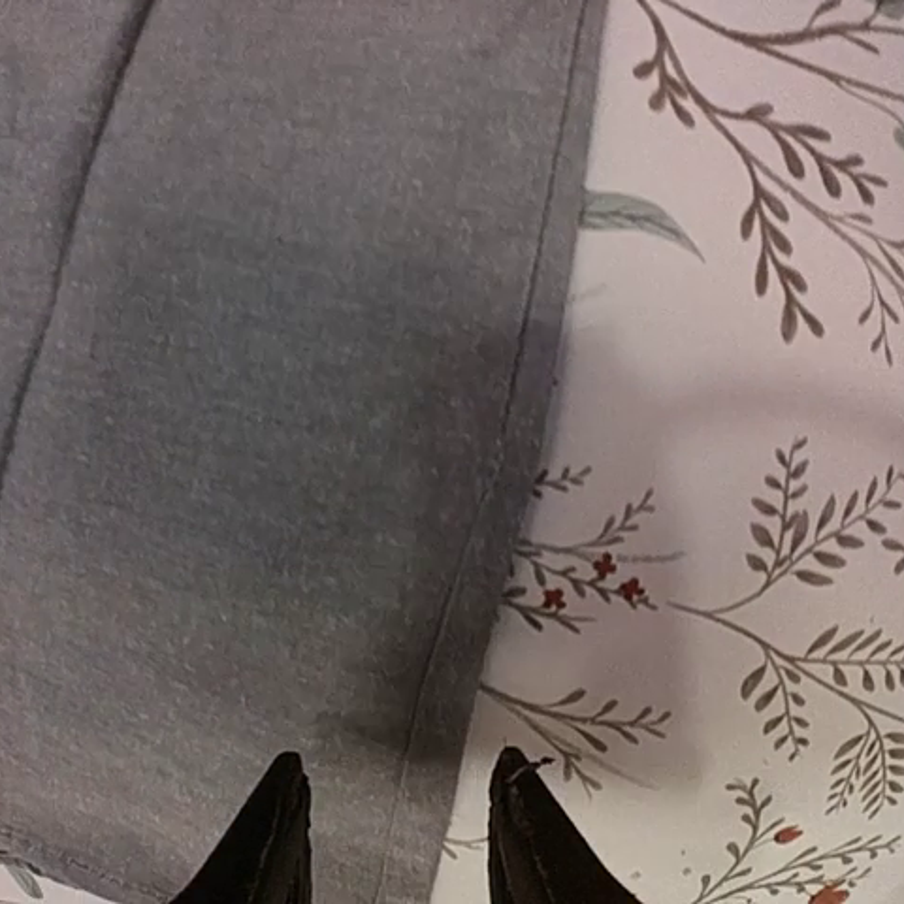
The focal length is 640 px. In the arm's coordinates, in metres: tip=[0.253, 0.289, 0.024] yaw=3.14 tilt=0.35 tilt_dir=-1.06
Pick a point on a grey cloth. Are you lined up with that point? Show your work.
Grey cloth: at (174, 292)
Where the gripper would land: (413, 723)
Gap right in the image: about -0.040 m
Gap up in the image: about 0.078 m
Image right, in the arm's axes = (cos(yaw), sin(yaw)) = (cos(3.14), sin(3.14)) = (-1.000, 0.002)
Image up, in the arm's axes = (-sin(yaw), cos(yaw)) = (-0.002, -1.000)
Move = gap right * image right + gap up * image up = -0.040 * (-1.000, 0.002) + 0.078 * (-0.002, -1.000) = (0.040, -0.078) m
Target = tip + move = (0.253, 0.289) + (0.040, -0.078) = (0.293, 0.211) m
Length of the move = sqrt(0.040^2 + (-0.078)^2) = 0.088 m
Lined up (within 0.02 m)? 0.088 >= 0.02, so no
